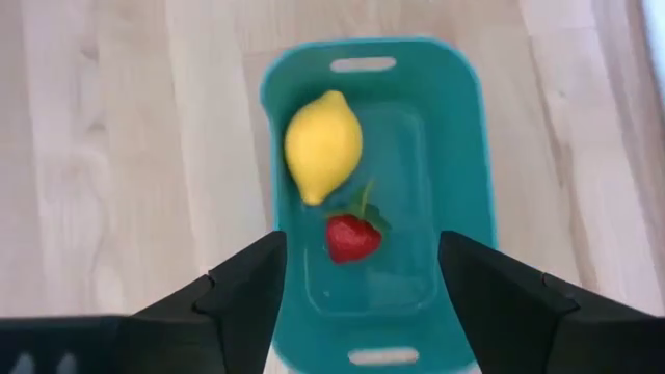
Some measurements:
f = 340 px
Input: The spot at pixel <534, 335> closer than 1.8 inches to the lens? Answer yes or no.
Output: no
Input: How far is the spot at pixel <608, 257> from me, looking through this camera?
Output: 202 millimeters
